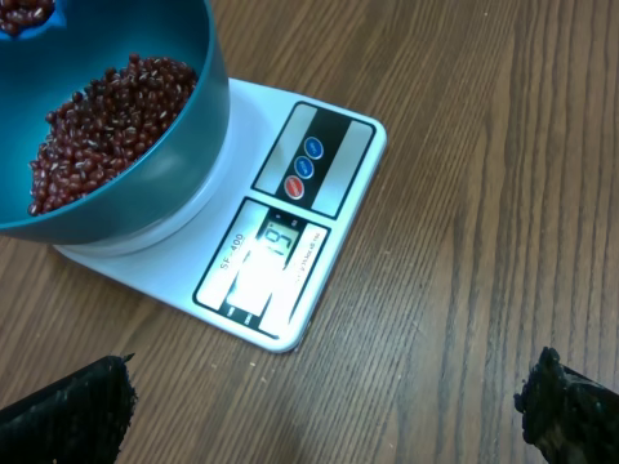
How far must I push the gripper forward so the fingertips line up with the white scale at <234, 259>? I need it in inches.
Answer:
5.3in
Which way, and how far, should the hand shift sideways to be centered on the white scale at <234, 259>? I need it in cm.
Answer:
Left: 5.8cm
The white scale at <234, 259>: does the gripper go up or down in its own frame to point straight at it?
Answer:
Down
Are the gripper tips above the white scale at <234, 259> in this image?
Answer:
No
